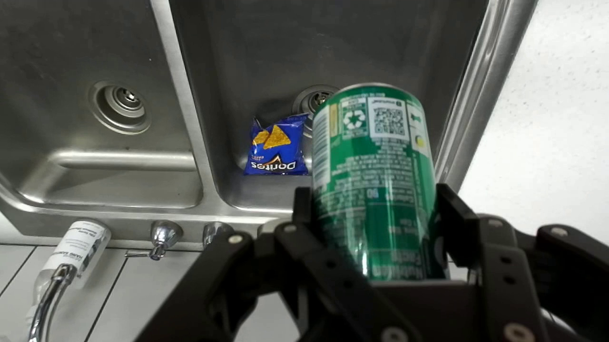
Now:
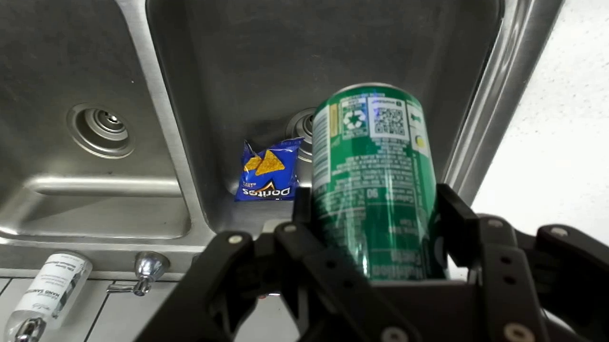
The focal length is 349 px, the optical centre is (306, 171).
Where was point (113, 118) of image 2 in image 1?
[130, 96]
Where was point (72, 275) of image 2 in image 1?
[93, 240]
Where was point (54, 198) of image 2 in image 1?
[76, 171]
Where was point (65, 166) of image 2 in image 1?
[86, 141]
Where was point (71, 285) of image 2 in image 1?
[93, 250]
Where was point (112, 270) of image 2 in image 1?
[130, 238]
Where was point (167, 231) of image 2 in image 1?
[180, 201]
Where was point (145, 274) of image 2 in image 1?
[160, 241]
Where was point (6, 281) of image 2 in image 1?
[31, 248]
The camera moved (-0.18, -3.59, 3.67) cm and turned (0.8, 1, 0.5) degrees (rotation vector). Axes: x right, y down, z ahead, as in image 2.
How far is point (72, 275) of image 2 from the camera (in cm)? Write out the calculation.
In image 1: (93, 240)
Lens distortion: small
Corrected for the turn = (93, 240) rotated by (-0.8, -1, -0.5) degrees = (85, 248)
Parallax in y = 248 - 275 = -27 px
Pixels from centre = 248 - 171 = 77 px
Depth = (focal length * move down - pixels from centre * move ahead) / parallax = (349 * (-3.59) - 77 * 3.67) / (-27) = (-1252.91 - 282.59) / (-27) = -1535.5 / (-27) = 56.9 cm
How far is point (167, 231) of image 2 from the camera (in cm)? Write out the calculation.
In image 1: (180, 201)
Lens distortion: small
Corrected for the turn = (180, 201) rotated by (-0.8, -1, -0.5) degrees = (173, 207)
Parallax in y = 207 - 231 = -24 px
Pixels from centre = 207 - 171 = 36 px
Depth = (focal length * move down - pixels from centre * move ahead) / parallax = (349 * (-3.59) - 36 * 3.67) / (-24) = (-1252.91 - 132.12) / (-24) = -1385.03 / (-24) = 57.7 cm
